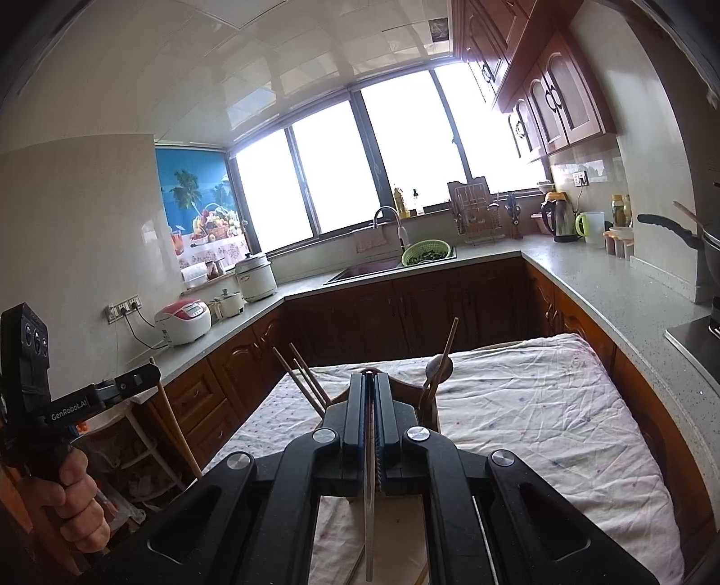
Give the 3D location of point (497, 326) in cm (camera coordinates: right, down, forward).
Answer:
(72.0, 9.5, 139.8)

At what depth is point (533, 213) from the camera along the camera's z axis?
5.004 feet

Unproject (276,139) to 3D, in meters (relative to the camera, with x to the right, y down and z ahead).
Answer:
(-0.832, -1.568, 2.126)

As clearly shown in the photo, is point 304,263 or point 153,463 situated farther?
point 304,263

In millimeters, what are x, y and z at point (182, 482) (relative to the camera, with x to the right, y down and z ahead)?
(-869, 820, 899)

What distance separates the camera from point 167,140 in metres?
1.47

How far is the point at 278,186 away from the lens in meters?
2.29

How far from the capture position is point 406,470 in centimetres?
6.9

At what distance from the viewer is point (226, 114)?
1.60 meters

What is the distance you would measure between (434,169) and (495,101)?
0.77 metres

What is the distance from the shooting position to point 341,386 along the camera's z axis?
64.9cm

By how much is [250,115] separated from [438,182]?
1.69 metres

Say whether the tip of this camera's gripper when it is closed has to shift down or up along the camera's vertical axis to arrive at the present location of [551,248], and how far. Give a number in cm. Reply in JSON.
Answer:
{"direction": "up", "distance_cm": 33.0}

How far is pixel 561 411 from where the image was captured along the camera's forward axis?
0.35m

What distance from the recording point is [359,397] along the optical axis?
3.99 inches

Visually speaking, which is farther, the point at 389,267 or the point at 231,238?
the point at 231,238

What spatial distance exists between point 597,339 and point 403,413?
70.9cm

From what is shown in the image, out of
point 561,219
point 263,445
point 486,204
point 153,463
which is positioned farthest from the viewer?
point 486,204

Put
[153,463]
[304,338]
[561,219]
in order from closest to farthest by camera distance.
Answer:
[153,463] → [561,219] → [304,338]

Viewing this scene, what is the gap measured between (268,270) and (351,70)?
1.69 metres

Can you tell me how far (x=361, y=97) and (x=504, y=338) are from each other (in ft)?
6.92

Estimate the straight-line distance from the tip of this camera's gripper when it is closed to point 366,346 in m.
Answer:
1.58

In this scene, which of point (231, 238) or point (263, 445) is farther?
point (231, 238)

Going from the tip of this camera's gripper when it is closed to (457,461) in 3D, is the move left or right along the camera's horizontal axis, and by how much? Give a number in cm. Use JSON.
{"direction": "right", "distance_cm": 2.4}

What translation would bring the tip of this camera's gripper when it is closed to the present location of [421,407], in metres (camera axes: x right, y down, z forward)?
(0.066, 0.081, 0.183)

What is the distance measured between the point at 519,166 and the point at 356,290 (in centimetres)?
154.5

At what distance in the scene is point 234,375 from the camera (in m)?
1.27
